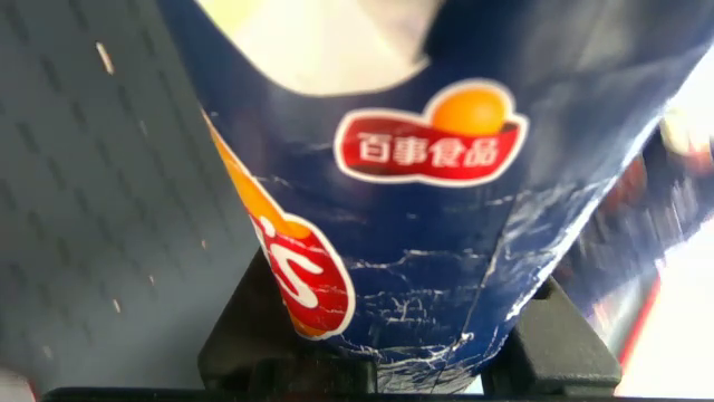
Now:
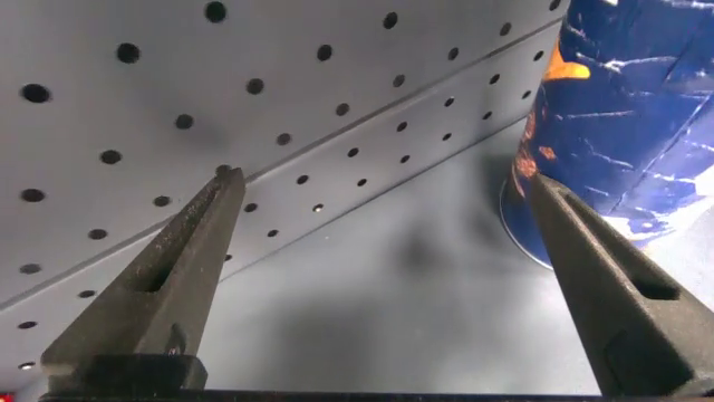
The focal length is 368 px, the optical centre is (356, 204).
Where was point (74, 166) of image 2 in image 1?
[129, 214]
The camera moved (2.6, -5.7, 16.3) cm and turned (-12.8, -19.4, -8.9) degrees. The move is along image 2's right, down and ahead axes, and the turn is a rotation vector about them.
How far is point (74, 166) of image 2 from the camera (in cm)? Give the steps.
In image 1: (129, 214)
Lens distortion: small
Without the rotation = (129, 214) rotated by (12.8, 19.4, 8.9) degrees = (279, 112)
Parallax in x = 279 - 74 = 205 px
Pixels from centre = 279 - 356 = -77 px
Depth = (focal length * move right - pixels from centre * move ahead) / parallax = (368 * 2.6 - (-77) * 16.3) / 205 = (956.8 - (-1255.1)) / 205 = 2211.9 / 205 = 10.8 cm
